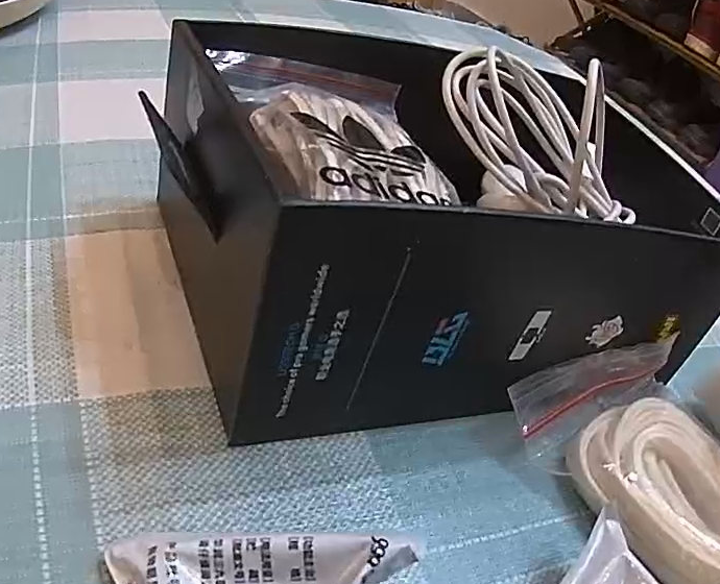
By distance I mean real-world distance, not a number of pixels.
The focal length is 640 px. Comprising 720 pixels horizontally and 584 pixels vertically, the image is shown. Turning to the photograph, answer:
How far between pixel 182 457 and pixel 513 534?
9.2 centimetres

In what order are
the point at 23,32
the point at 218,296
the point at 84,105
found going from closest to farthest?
the point at 218,296 < the point at 84,105 < the point at 23,32

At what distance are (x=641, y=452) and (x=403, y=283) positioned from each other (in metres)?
0.098

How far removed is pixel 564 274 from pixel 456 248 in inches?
1.49

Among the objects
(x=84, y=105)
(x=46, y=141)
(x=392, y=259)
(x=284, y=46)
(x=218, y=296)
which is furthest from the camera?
(x=84, y=105)

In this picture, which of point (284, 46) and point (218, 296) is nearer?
point (218, 296)

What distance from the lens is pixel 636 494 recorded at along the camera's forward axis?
0.164 metres

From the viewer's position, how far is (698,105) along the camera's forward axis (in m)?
1.434

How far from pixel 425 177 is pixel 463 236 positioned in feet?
0.195

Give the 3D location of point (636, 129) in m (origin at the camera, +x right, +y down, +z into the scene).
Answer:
(0.113, -0.071, 0.242)

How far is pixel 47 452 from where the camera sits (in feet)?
0.465

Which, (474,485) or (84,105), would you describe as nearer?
(474,485)

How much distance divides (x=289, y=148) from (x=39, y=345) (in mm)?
90

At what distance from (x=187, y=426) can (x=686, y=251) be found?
5.97 inches

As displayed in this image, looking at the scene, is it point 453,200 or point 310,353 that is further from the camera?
point 453,200

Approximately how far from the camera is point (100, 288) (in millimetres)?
192

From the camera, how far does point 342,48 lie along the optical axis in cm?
22.1

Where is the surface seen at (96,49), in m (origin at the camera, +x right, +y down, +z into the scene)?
(-0.152, -0.158, 0.354)

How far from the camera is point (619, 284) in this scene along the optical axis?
0.567ft

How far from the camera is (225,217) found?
149mm

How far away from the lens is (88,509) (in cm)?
13.4

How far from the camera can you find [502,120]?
197mm

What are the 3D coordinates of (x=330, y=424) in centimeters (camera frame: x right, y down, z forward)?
(-0.8, 3.5, 16.8)
